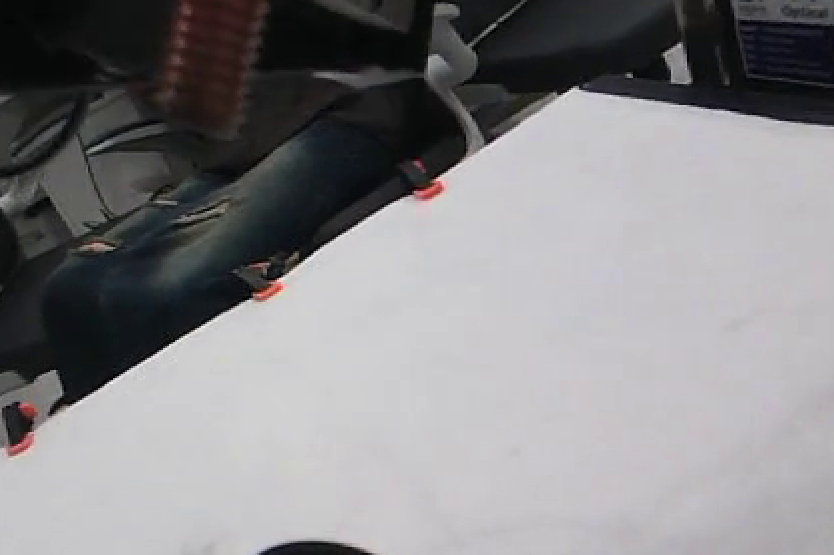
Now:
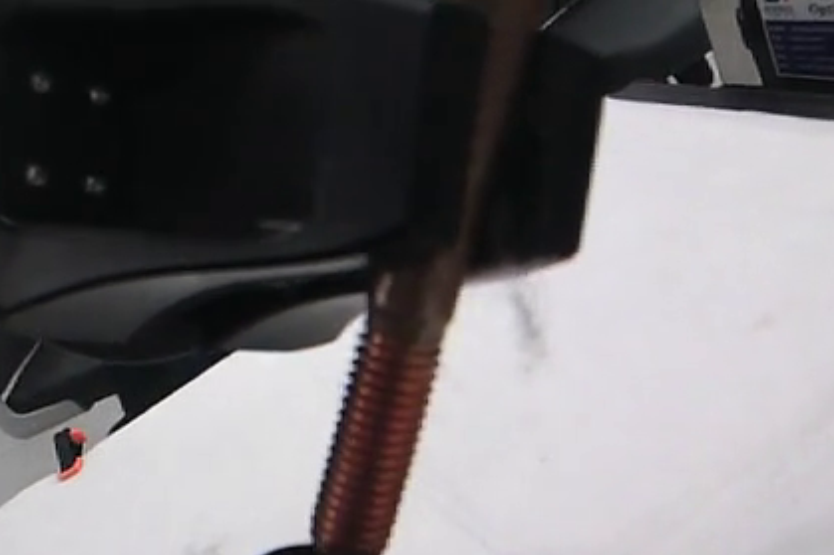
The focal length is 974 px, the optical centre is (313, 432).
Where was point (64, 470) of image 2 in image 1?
[13, 444]
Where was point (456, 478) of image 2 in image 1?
[426, 467]
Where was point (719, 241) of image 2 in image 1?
[694, 238]
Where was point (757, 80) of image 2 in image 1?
[724, 80]
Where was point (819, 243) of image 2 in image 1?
[794, 244]
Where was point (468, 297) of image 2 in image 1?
[439, 283]
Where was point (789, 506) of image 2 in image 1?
[765, 506]
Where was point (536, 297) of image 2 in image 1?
[508, 286]
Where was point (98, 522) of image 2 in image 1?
[50, 499]
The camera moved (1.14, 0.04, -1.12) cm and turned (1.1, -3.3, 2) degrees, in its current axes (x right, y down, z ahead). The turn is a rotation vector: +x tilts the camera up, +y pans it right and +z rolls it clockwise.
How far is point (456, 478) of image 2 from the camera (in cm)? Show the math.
In image 1: (426, 467)
Lens distortion: small
With the camera's turn undone = (426, 467) rotated by (-1.1, 3.3, -2) degrees = (485, 481)
Shift in x = 485 − 456 = 29 px
Pixels from centre = 485 − 313 = 172 px
Depth = (focal length × move right − pixels from centre × move ahead) ÷ shift = (974 × 1.14 − 172 × (-1.12)) ÷ 29 = (1110.36 − (-192.64)) ÷ 29 = 1303 ÷ 29 = 44.9 cm
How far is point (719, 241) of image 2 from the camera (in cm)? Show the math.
In image 1: (694, 238)
Lens distortion: small
With the camera's turn undone = (694, 238) rotated by (-1.1, 3.3, -2) degrees = (752, 238)
Shift in x = 752 − 719 = 33 px
Pixels from centre = 752 − 313 = 439 px
Depth = (focal length × move right − pixels from centre × move ahead) ÷ shift = (974 × 1.14 − 439 × (-1.12)) ÷ 33 = (1110.36 − (-491.68)) ÷ 33 = 1602.04 ÷ 33 = 48.5 cm
